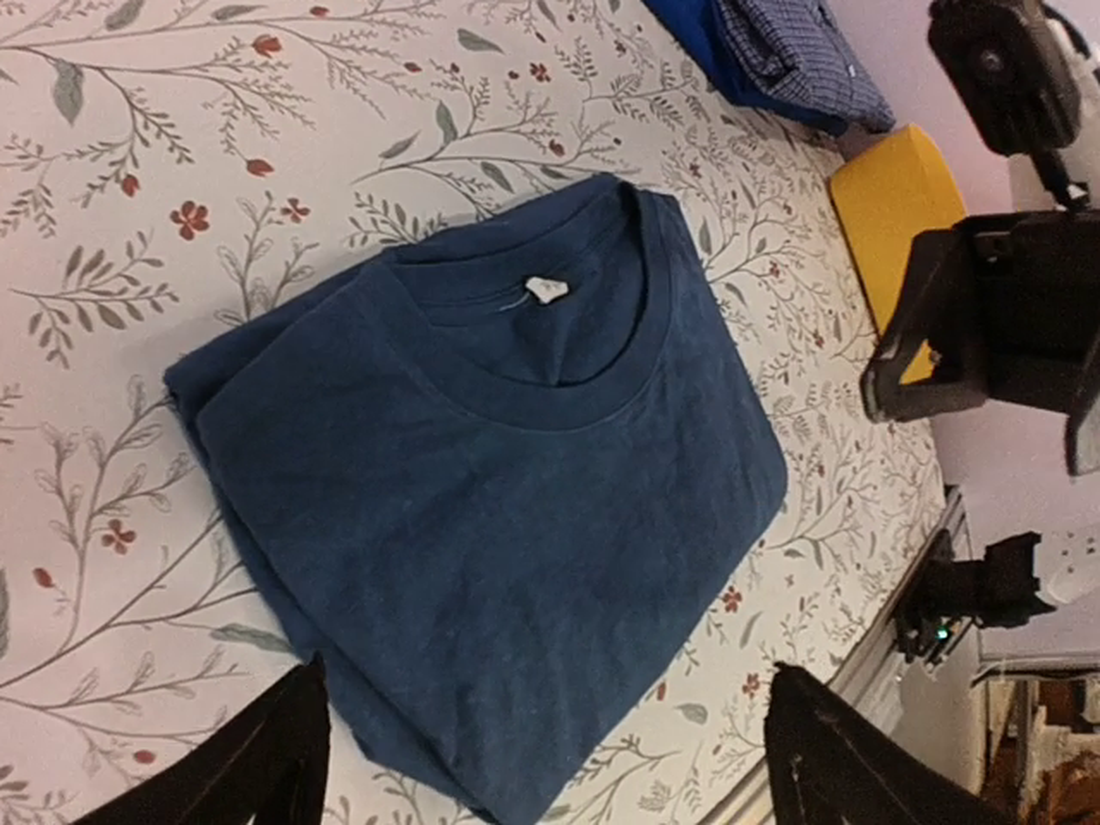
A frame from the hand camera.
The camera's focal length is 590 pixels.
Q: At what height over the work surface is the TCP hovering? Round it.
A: Approximately 14 centimeters
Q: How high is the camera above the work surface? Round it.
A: Approximately 22 centimeters
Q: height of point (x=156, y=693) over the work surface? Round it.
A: Approximately 0 centimeters
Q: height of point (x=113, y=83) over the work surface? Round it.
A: Approximately 0 centimeters
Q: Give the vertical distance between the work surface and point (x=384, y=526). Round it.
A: Approximately 2 centimeters
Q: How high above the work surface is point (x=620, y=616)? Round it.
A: Approximately 3 centimeters
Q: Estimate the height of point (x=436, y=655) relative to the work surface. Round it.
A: Approximately 2 centimeters
